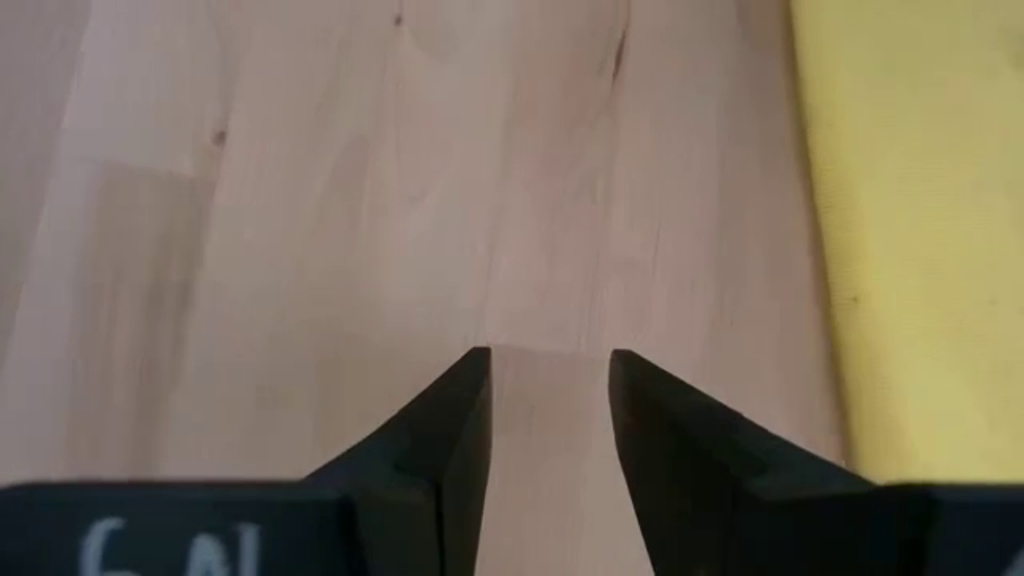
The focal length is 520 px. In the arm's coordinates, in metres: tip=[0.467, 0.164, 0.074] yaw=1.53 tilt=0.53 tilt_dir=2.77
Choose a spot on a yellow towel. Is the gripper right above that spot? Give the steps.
Yellow towel: pixel (912, 63)
Where the gripper would land: (499, 371)
Gap right in the image ~ 0.190 m
Gap up in the image ~ 0.141 m
Image right, in the arm's axes = (cos(yaw), sin(yaw)) = (cos(1.53), sin(1.53)) = (0.041, 0.999)
Image up, in the arm's axes = (-sin(yaw), cos(yaw)) = (-0.999, 0.041)
Move = gap right * image right + gap up * image up = 0.190 * (0.041, 0.999) + 0.141 * (-0.999, 0.041) = (-0.133, 0.196) m
Target = tip + move = (0.467, 0.164) + (-0.133, 0.196) = (0.334, 0.360) m
Length of the move = sqrt((-0.133)**2 + 0.196**2) = 0.237 m
Lined up (within 0.02 m)? 0.237 >= 0.02, so no
